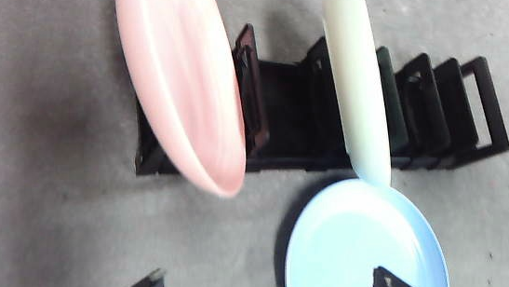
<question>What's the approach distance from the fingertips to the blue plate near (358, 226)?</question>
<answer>The blue plate near (358, 226) is 29.9 centimetres ahead.</answer>
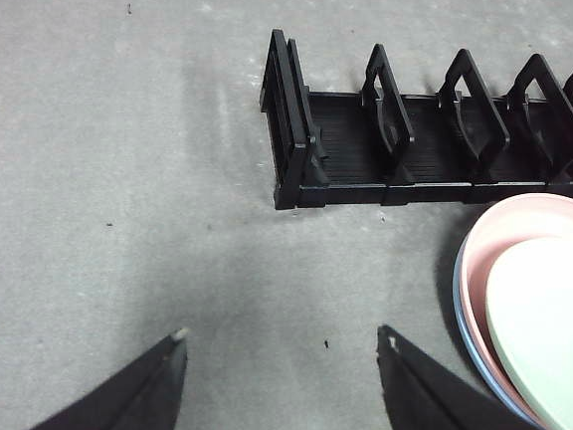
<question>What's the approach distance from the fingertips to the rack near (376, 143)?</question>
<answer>The rack near (376, 143) is 30.8 centimetres ahead.</answer>
